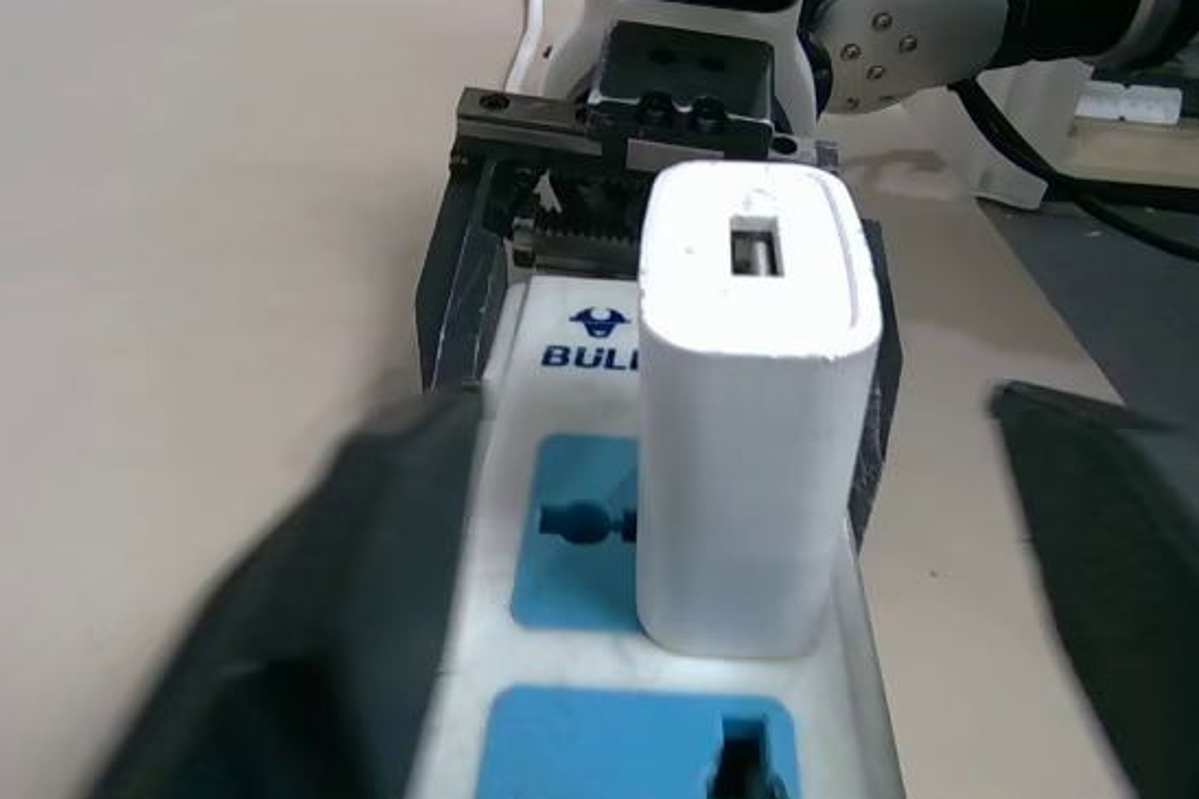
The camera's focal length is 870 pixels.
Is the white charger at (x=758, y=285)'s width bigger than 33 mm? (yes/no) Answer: no
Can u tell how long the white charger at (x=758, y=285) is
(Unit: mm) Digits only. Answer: 61
